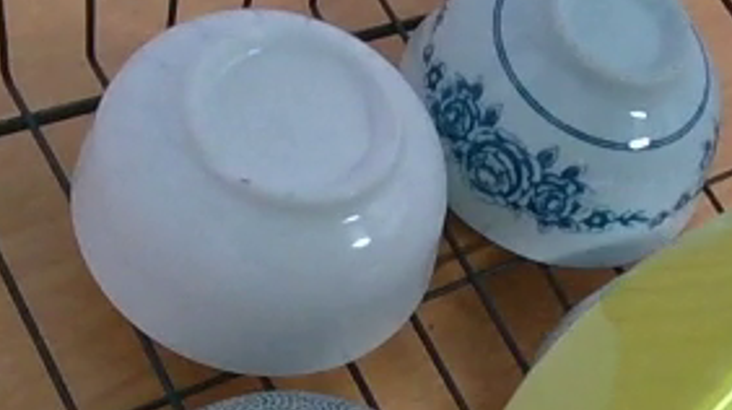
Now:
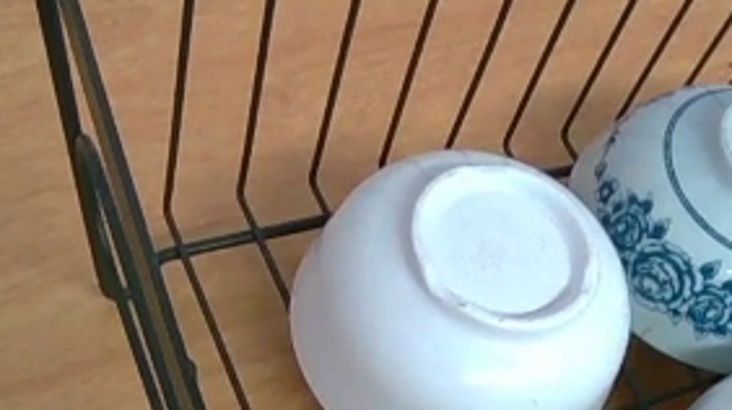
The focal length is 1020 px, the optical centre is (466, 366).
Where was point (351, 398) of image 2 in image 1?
[143, 298]
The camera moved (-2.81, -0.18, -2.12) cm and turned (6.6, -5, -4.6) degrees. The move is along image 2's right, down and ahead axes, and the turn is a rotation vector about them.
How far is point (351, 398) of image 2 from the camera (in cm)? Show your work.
Same point in image 1: (143, 298)
Lens distortion: small
Corrected for the turn = (143, 298) rotated by (-6.6, 5, 4.6) degrees = (241, 394)
Parallax in x = 241 - 351 = -110 px
Pixels from centre = 241 - 466 = -225 px
Depth = (focal length * move right - pixels from centre * move ahead) / parallax = (1020 * (-2.81) - (-225) * (-2.12)) / (-110) = (-2866.2 - 477) / (-110) = -3343.2 / (-110) = 30.4 cm
